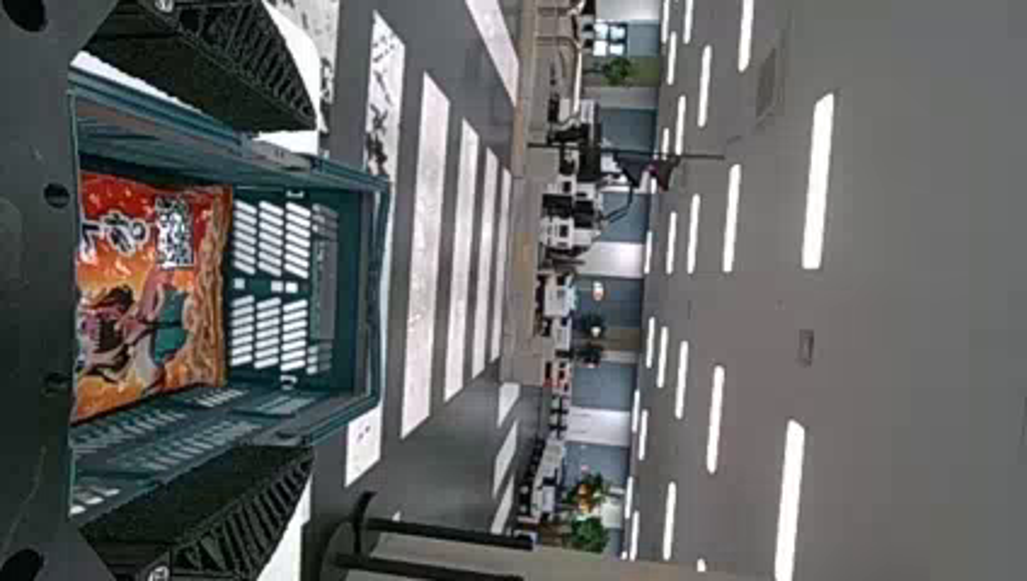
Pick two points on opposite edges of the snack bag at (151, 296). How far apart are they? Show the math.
True span ~ 14.4 cm
Endpoints: (148, 395), (155, 190)
Span in the image = sqrt((155 - 148)**2 + (395 - 190)**2) = 205 px
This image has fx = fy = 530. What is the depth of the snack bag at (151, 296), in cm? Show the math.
Distance = focal length * true span / span in the image = 530 * 14.4 / 205 = 37.2 cm
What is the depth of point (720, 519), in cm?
576.0
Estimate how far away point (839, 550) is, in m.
3.144
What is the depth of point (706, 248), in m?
7.470
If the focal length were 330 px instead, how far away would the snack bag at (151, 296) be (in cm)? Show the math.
Distance = focal length * true span / span in the image = 330 * 14.4 / 205 = 23.2 cm
